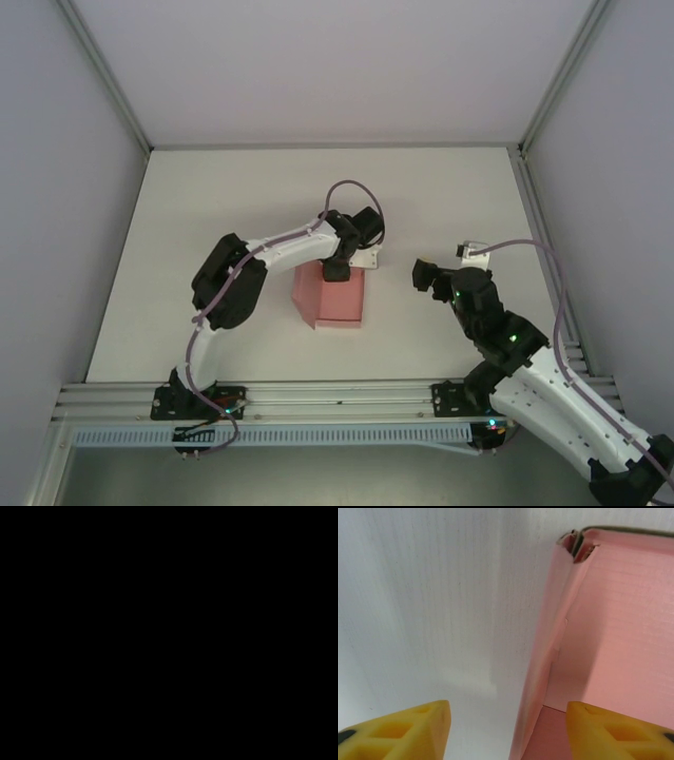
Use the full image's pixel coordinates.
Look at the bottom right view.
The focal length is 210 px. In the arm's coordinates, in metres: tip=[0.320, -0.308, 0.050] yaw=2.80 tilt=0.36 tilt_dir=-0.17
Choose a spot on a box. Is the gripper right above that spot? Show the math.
Box: pixel (548, 665)
Going straight down, the gripper lands at: (527, 668)
Gap right in the picture ~ 0.011 m
Gap up in the picture ~ 0.007 m
Picture right, in the arm's axes = (cos(yaw), sin(yaw)) = (cos(2.80), sin(2.80)) = (-0.942, 0.335)
Picture up, in the arm's axes = (-sin(yaw), cos(yaw)) = (-0.335, -0.942)
Move = gap right * picture right + gap up * picture up = 0.011 * (-0.942, 0.335) + 0.007 * (-0.335, -0.942) = (-0.013, -0.003) m
Target = tip + move = (0.320, -0.308) + (-0.013, -0.003) = (0.307, -0.311) m
Length of the move = sqrt((-0.013)**2 + (-0.003)**2) = 0.013 m
Lined up (within 0.02 m)? 0.013 < 0.02, so yes
